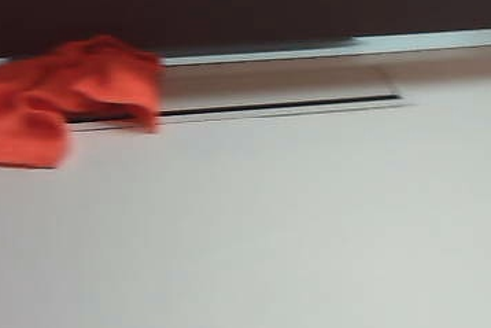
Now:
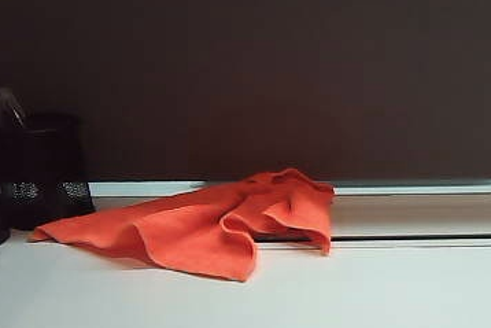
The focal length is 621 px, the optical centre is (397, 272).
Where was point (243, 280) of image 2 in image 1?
[53, 166]
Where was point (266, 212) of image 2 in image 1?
[76, 86]
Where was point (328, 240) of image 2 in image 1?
[155, 116]
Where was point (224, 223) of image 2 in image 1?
[25, 102]
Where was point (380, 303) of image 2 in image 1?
[216, 180]
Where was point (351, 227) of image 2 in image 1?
[183, 99]
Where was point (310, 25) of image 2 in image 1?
out of view
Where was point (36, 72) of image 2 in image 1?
out of view
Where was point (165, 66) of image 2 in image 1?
out of view
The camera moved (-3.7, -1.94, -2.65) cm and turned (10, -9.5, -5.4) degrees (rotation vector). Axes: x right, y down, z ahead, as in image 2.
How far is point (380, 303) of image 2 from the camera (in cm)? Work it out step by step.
Same point in image 1: (216, 180)
Lens distortion: small
With the camera's turn undone = (216, 180) rotated by (-10, 9.5, 5.4) degrees = (329, 279)
Disparity in x = 329 - 380 = -51 px
Pixels from centre = 329 - 397 = -68 px
Depth = (focal length * move right - pixels from centre * move ahead) / disparity = (621 * (-3.7) - (-68) * (-2.65)) / (-51) = (-2297.7 - 180.2) / (-51) = -2477.9 / (-51) = 48.6 cm
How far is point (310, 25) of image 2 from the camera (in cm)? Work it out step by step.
Same point in image 1: out of view, so can't triangulate
Estimated depth ≈ 62.0 cm
